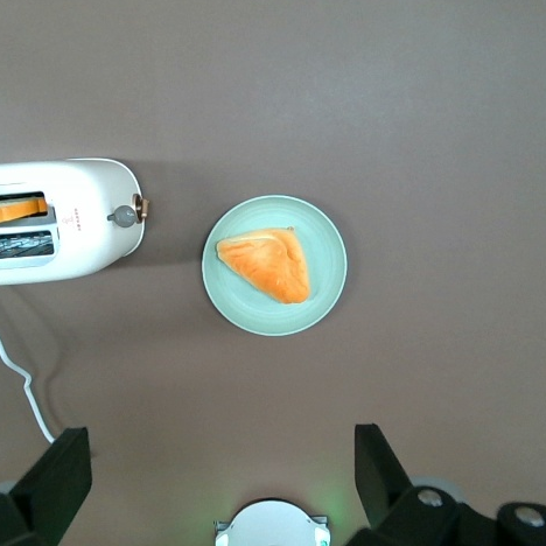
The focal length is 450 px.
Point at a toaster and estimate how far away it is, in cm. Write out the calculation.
Location: (88, 224)
Edge pixels: (20, 164), (29, 282)
Size in the image = √((29 - 20)² + (282 - 164)²) = 118 px
Actual size ≈ 12.7 cm
Distance from the camera = focal length × actual size / size in the image = 450 × 12.7 / 118 = 48.4 cm
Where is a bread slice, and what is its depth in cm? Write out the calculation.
Location: (266, 257)
Edge pixels: (255, 232), (271, 295)
Size in the image = √((271 - 255)² + (295 - 232)²) = 65 px
Actual size ≈ 8.8 cm
Distance from the camera = focal length × actual size / size in the image = 450 × 8.8 / 65 = 60.9 cm
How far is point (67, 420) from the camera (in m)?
0.70
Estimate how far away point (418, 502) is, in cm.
9.3
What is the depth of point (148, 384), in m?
0.68
